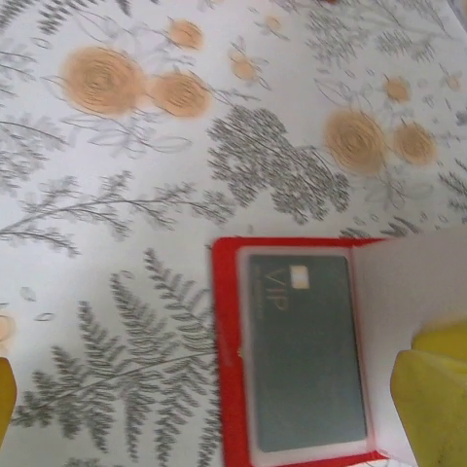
jaw tip to the grey VIP card @ <304, 361> distance (mm) = 96
fingertips → the glossy red folding card holder @ <223, 370> (mm) = 81
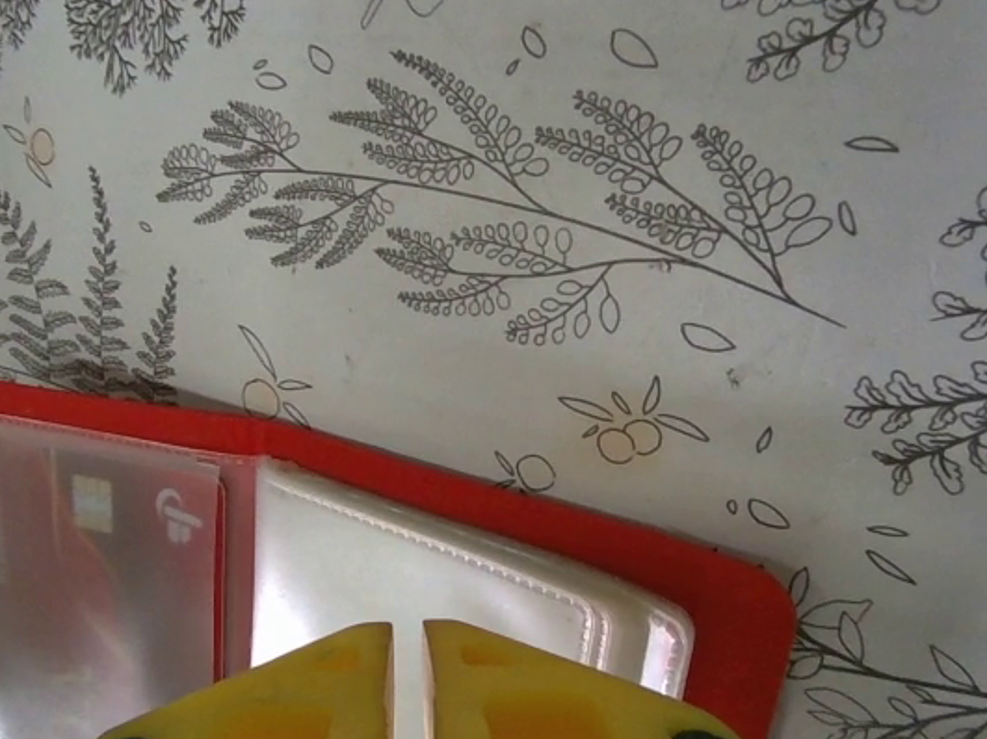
jaw tip to the card holder @ <320, 567> distance (mm) = 33
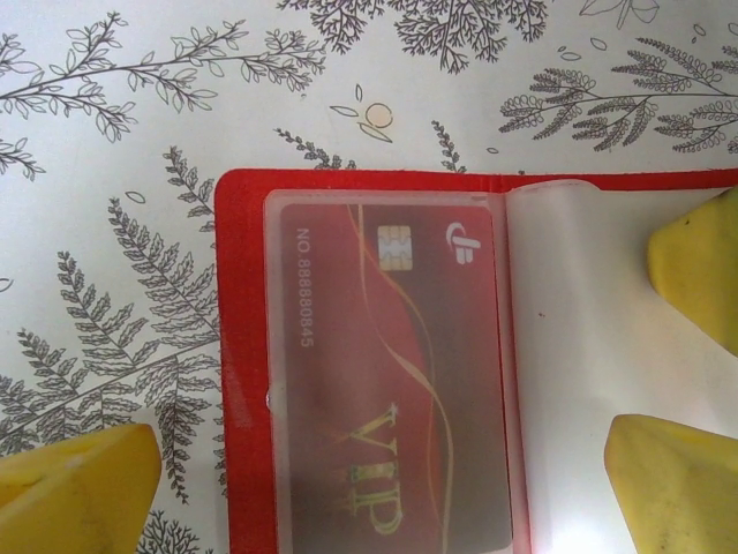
jaw tip to the wallet @ <243, 347> distance (mm) = 37
